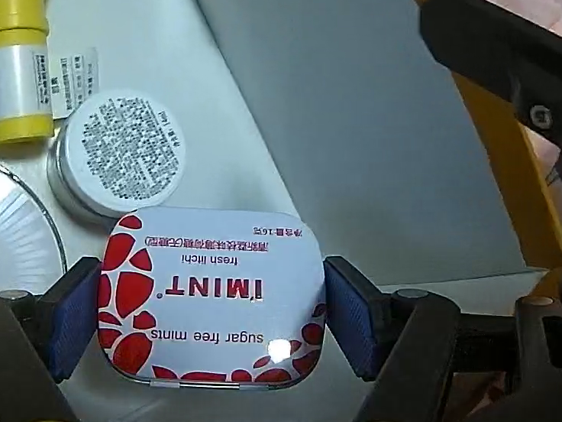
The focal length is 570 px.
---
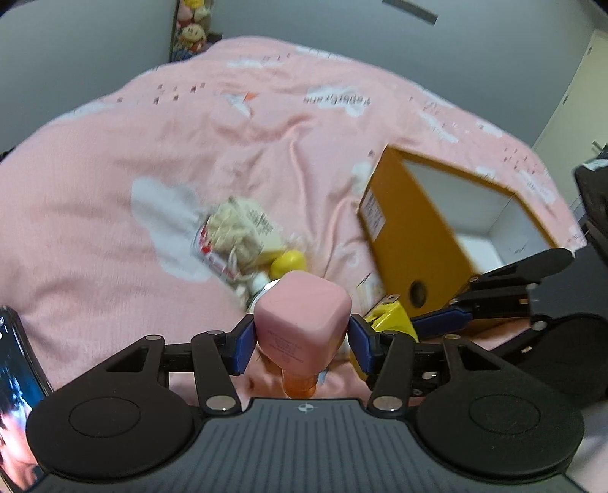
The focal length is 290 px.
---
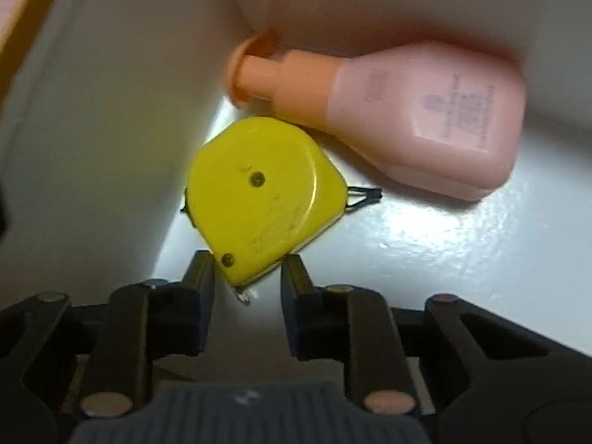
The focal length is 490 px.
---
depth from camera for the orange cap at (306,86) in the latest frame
I'd say 16.1 centimetres.
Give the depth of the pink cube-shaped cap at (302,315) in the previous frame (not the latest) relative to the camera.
It's roughly 12.6 centimetres from the lens.
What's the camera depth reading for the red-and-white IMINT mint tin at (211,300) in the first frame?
Looks like 13.2 centimetres.
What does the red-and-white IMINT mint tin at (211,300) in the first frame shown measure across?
5.5 centimetres or so.
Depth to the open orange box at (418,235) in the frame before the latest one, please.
That's 26.9 centimetres.
